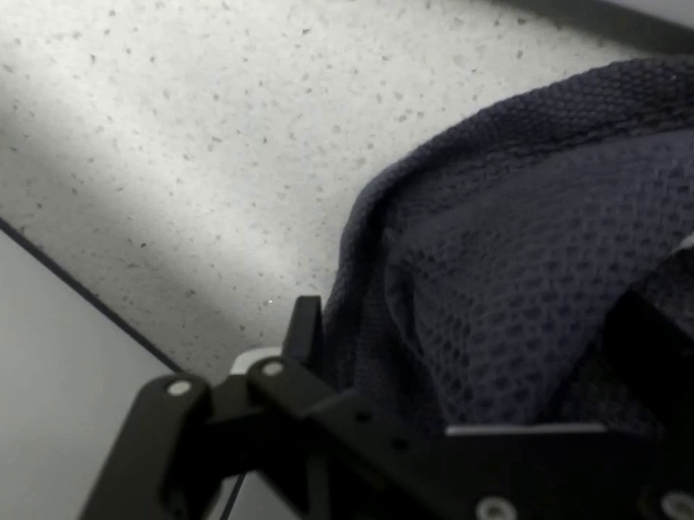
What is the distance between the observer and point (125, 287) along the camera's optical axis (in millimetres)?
250

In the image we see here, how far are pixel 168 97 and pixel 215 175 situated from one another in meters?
0.03

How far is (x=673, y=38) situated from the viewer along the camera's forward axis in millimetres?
146

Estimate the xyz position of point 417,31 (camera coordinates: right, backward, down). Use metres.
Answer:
(0.022, -0.161, -0.071)

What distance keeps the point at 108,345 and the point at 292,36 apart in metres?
0.17

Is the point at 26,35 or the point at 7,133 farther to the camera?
the point at 7,133

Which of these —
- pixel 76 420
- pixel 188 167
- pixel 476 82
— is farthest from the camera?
pixel 76 420

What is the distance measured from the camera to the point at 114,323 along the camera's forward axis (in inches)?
10.29

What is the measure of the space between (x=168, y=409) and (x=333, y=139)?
11.5 centimetres

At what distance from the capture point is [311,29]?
168mm

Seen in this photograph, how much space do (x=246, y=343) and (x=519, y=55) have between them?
0.17 metres

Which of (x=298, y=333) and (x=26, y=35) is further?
(x=26, y=35)

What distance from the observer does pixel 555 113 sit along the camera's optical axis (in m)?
0.15

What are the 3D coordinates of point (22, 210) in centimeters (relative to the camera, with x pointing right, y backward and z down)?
(-14.3, -23.7, -2.2)

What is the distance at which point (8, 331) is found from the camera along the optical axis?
0.738 feet

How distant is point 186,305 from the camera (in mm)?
248

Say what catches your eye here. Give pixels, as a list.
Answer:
- dark gray cloth (533, 238)

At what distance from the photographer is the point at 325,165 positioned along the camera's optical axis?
19.3 centimetres
